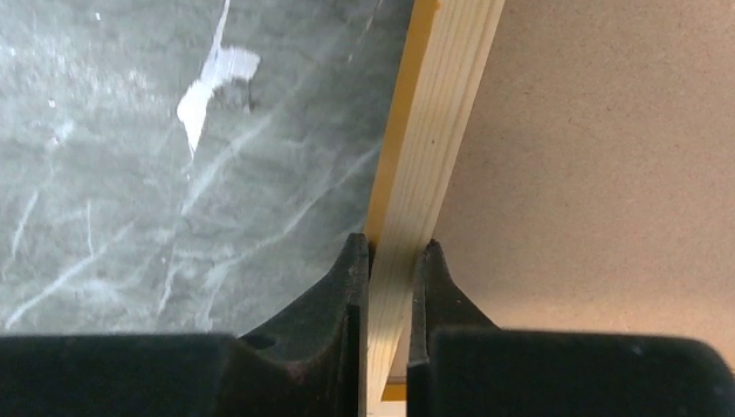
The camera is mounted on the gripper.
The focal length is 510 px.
Prompt: How far away does the point at (116, 193) sit from the point where this was shot? In meters, please.
Response: Approximately 0.150 m

Prompt: distance camera the grey veined table located at (88, 116)
In meters, please.
Response: Approximately 0.139 m

Prompt: Between the grey veined table located at (88, 116) and the point at (116, 193), how far is it? In meters, please.
Response: Approximately 0.023 m

Prompt: What's the depth to the point at (466, 253)? In meters, please.
Response: Approximately 0.170 m

Prompt: If I'm looking through this camera, how far away is the point at (80, 91)? In meters, please.
Response: Approximately 0.135 m

Prompt: Estimate the camera's range to the point at (703, 139). In meters, please.
Response: Approximately 0.159 m

Prompt: Measure how far the point at (128, 258) and the point at (71, 176) are from each other. In meters, please.
Response: Approximately 0.029 m

